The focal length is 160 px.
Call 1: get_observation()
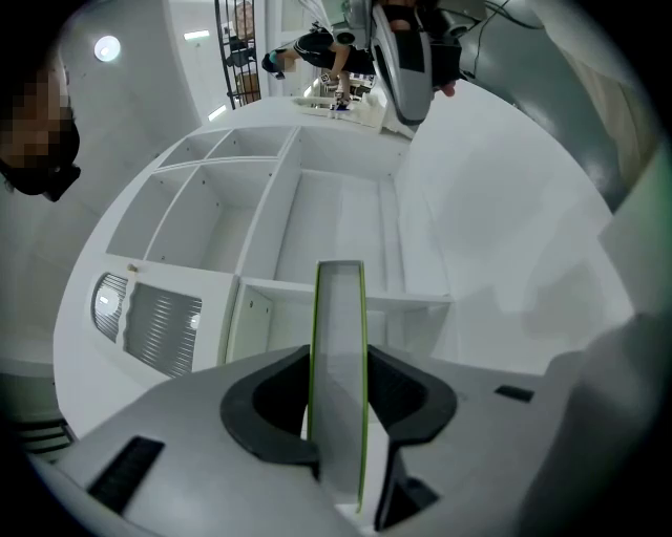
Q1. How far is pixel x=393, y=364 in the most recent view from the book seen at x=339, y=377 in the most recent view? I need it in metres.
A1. About 0.036 metres apart.

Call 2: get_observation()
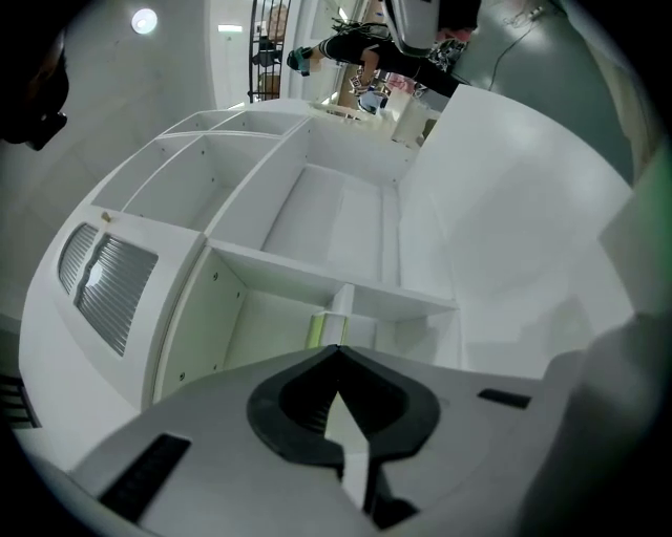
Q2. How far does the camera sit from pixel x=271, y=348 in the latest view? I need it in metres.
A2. It's roughly 0.372 metres from the lens.

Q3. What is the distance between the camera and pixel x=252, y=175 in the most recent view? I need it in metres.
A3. Looks like 0.305 metres.

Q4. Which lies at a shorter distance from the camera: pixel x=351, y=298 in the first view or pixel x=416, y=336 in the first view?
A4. Pixel x=351, y=298 in the first view is closer to the camera.

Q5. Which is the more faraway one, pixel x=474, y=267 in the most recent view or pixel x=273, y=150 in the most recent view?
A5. Pixel x=273, y=150 in the most recent view, it's more distant.

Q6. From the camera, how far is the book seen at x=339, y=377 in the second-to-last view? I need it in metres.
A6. The depth is 0.088 metres.

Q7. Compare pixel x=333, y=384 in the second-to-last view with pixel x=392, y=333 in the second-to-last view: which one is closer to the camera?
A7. Should be pixel x=333, y=384 in the second-to-last view.

